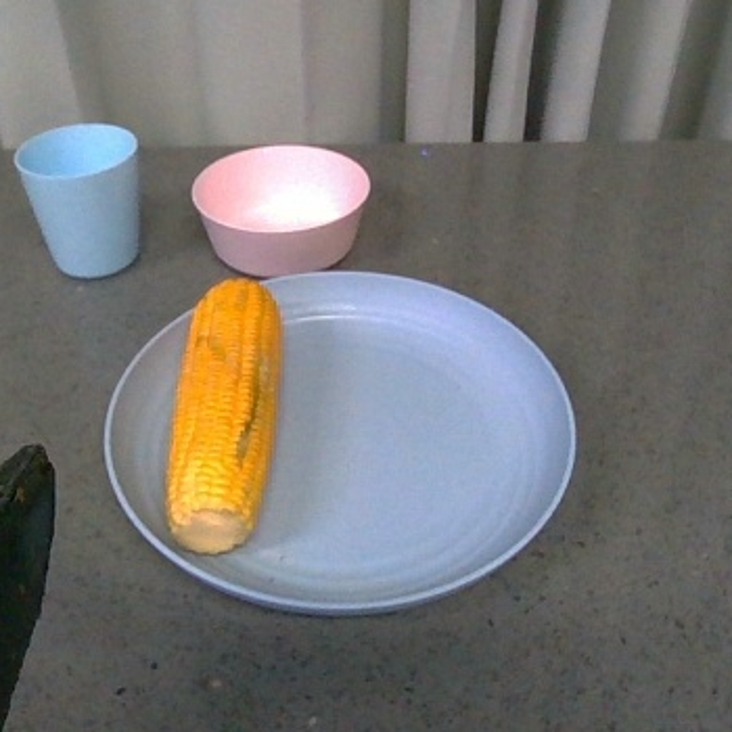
### If someone wants the gripper to touch the pale blue cup near (97, 224), which way, left or right, should they move it in the camera's view?
Options: right | left
left

### Sliding the camera sideways to get the corn near (222, 446) out of the shot quickest, which way should it move, right or left?
Options: right | left
right

### A crop window is centered on the corn near (222, 446). To re-center it on the pale blue cup near (97, 224), which way should it slide, left or right?
Options: left | right
left

### Turn the image a quarter turn anticlockwise: which of the pale blue cup near (97, 224) or the corn near (222, 446) is then nearer the right-hand edge?
Options: the pale blue cup | the corn
the corn

